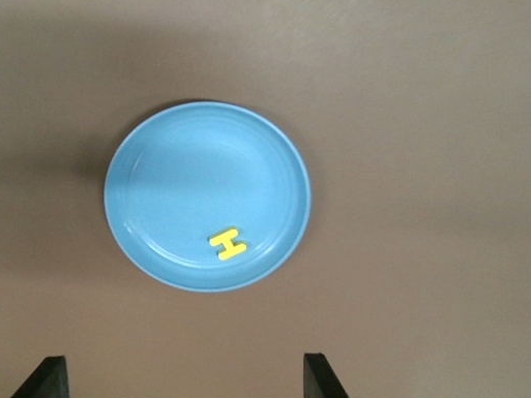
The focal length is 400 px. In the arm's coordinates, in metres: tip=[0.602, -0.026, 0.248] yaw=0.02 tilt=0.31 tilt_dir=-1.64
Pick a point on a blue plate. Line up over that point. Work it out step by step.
Blue plate: pixel (207, 184)
Spot straight below the gripper: (206, 170)
Error right in the image ≈ 0.002 m
Error up in the image ≈ -0.015 m
Image right, in the arm's axes = (cos(yaw), sin(yaw)) = (cos(0.02), sin(0.02)) = (1.000, 0.020)
Image up, in the arm's axes = (-sin(yaw), cos(yaw)) = (-0.020, 1.000)
Move = error right × image right + error up × image up = 0.002 × (1.000, 0.020) + (-0.015) × (-0.020, 1.000) = (0.002, -0.015) m
Goal = tip + move = (0.602, -0.026) + (0.002, -0.015) = (0.604, -0.041) m
Distance to move = √(0.002² + (-0.015)²) = 0.015 m
Already lined up (within 0.02 m)? 0.015 < 0.02, so yes
